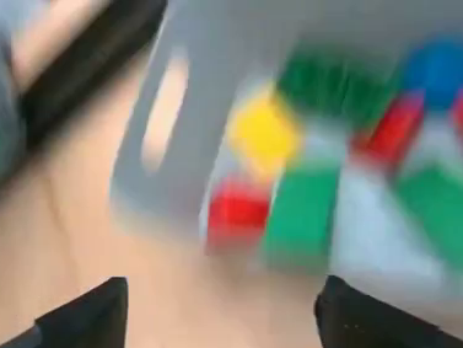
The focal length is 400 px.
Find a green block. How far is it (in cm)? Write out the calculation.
Pixel: (295, 244)
Opposite edges: (270, 210), (332, 218)
Size in pixels = √((332 - 270)² + (218 - 210)²) = 63 px
Real size ≈ 3.3 cm
Distance from the camera = focal length · real size / size in pixels = 400 · 3.3 / 63 = 21.0 cm
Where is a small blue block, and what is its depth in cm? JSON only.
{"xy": [442, 67], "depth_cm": 19.7}
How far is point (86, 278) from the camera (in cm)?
29.9
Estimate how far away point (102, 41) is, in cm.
35.0
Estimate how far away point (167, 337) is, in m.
0.249
